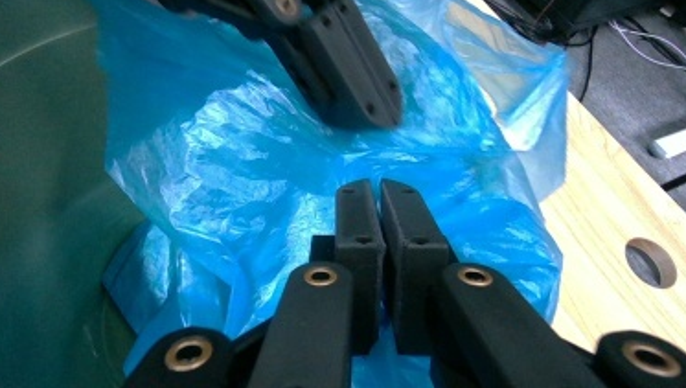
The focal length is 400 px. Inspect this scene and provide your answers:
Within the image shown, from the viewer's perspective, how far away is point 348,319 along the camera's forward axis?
6.0cm

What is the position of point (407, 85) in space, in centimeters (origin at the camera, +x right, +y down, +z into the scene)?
(2.6, -4.5, 16.6)

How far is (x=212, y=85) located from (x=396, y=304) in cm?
12.1

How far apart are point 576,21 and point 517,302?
1711 millimetres

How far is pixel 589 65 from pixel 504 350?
5.948 ft

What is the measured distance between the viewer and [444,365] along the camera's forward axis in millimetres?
68

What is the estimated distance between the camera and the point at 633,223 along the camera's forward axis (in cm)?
39.8

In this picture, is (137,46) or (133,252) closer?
(137,46)

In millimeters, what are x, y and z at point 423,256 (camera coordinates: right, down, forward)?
(15, 12, 74)

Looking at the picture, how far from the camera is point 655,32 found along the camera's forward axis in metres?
1.691

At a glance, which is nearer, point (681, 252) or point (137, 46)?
point (137, 46)

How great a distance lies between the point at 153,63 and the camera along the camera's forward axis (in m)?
0.159

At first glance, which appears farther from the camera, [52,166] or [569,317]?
[569,317]

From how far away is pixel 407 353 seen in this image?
3.08 inches

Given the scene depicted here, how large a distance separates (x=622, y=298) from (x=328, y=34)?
380 mm

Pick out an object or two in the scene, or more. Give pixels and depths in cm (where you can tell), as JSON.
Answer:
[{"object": "bin wall", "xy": [19, 160], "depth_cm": 18.5}, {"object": "blue plastic bag", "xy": [240, 151]}]

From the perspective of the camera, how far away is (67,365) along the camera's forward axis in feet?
0.795

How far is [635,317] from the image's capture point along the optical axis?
34.6 cm
